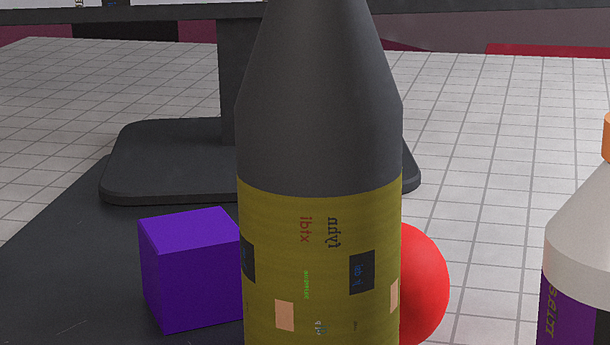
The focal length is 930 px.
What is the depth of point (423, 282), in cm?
40.5
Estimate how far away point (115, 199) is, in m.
0.607
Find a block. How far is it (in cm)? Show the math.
Position in the image: (191, 269)
Endpoints: (183, 212), (202, 328)
Apparent size = sqrt((202 - 183)^2 + (328 - 212)^2) = 118 px
Real size ≈ 6.1 cm
Depth = focal length * real size / apparent size = 930 * 6.1 / 118 = 48.1 cm
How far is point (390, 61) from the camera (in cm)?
98.3
